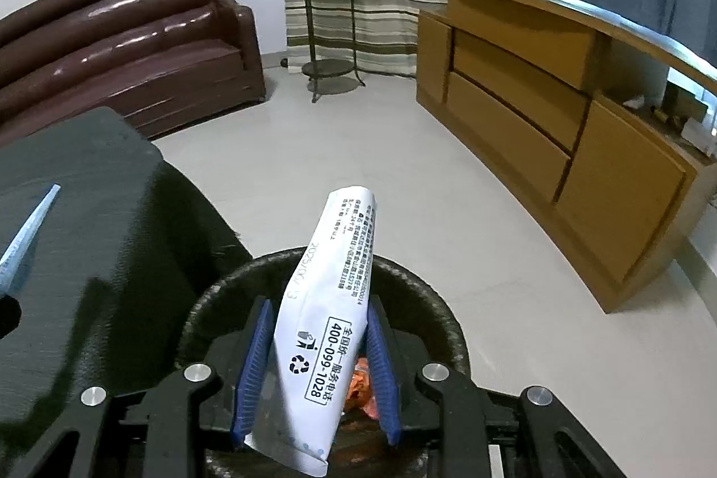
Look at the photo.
how wide would u say the white printed packet at (329, 303) is 28 mm.
Between the white printed packet at (329, 303) and the dark round trash bin at (227, 292), which is at greater depth? The dark round trash bin.
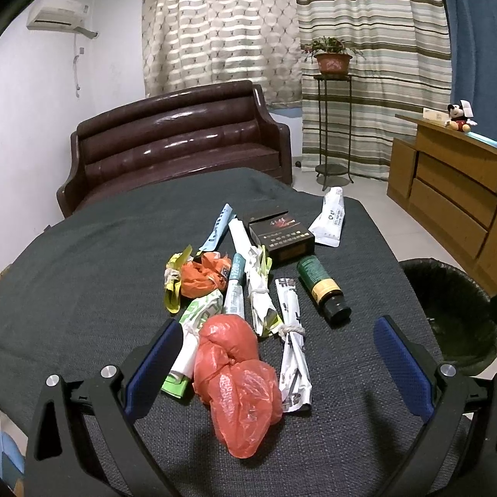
how wide would u say the black box at (281, 235) is 58 mm.
Between the white tube at (329, 218) and the green bottle at (322, 289), which is at greater depth? The white tube.
